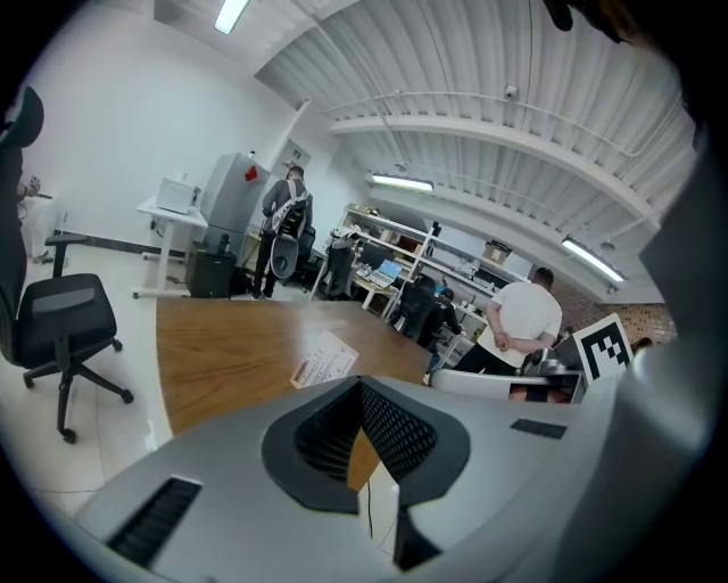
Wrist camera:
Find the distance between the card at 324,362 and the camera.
About 12.9 inches
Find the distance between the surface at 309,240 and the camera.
About 127.3 inches
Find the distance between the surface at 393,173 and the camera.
About 130.4 inches
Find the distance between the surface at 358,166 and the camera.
About 136.7 inches
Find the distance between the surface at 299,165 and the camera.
About 89.3 inches
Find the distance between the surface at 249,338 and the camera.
About 15.6 inches
